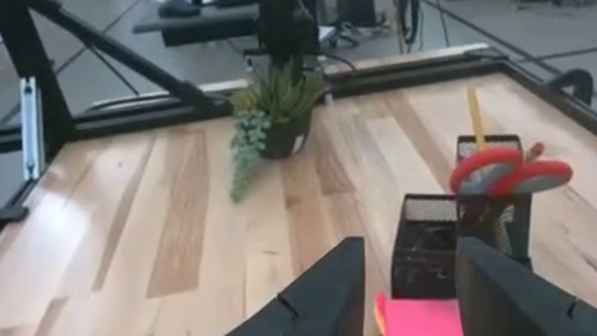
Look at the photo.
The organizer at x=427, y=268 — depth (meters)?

Roughly 0.387 meters

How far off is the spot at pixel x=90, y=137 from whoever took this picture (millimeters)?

Roughly 820 millimeters

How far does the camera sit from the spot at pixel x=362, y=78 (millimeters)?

Roughly 848 millimeters

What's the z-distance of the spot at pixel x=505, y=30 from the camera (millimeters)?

Roughly 3728 millimeters

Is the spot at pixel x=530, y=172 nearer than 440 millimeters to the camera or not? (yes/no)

Yes

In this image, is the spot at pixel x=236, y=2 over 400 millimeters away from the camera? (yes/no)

Yes

